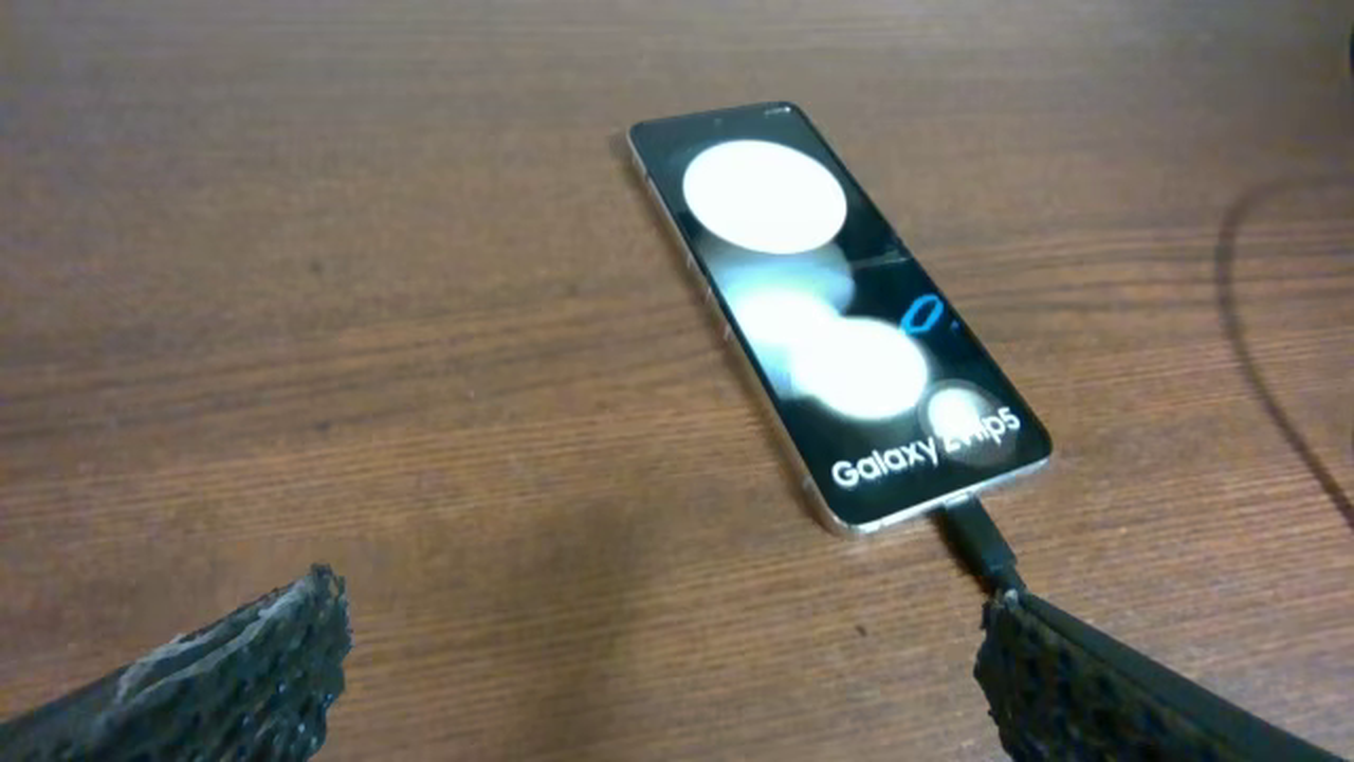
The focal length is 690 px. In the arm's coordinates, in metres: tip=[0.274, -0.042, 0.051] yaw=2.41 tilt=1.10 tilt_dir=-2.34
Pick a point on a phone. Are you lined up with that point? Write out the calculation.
Phone: at (910, 426)
Going straight down, the gripper lands at: (654, 717)
Gap right in the image ≈ 0.068 m
Gap up in the image ≈ 0.074 m
Image right, in the arm's axes = (cos(yaw), sin(yaw)) = (cos(2.41), sin(2.41)) = (-0.744, 0.668)
Image up, in the arm's axes = (-sin(yaw), cos(yaw)) = (-0.668, -0.744)
Move = gap right · image right + gap up · image up = 0.068 · (-0.744, 0.668) + 0.074 · (-0.668, -0.744) = (-0.100, -0.010) m
New position = tip + move = (0.274, -0.042) + (-0.100, -0.010) = (0.174, -0.052) m
Distance to move = √((-0.100)² + (-0.010)²) = 0.100 m
Lined up (within 0.02 m)? 0.100 ≥ 0.02, so no
